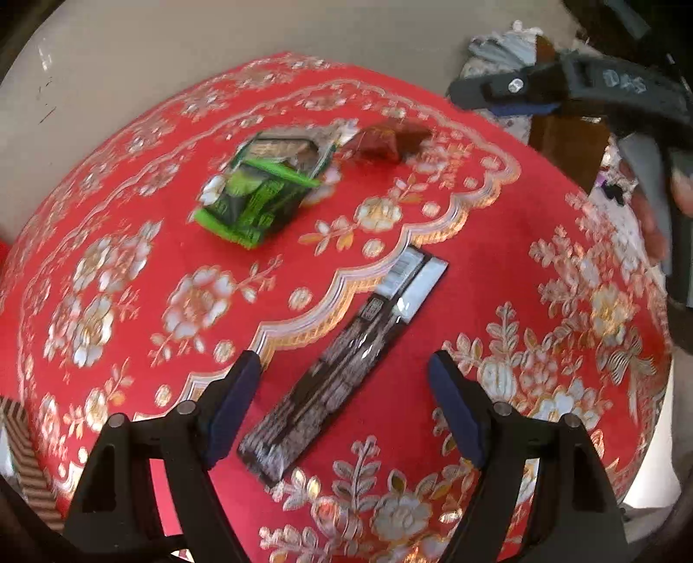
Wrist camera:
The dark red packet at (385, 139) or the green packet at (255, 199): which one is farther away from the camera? The dark red packet sits farther back.
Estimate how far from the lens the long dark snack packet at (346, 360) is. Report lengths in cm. The depth is 11.6 centimeters.
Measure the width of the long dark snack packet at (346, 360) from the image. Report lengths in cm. It's about 2.2 centimeters across.
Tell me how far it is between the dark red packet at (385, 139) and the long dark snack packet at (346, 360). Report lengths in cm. It's about 14.9 centimeters.
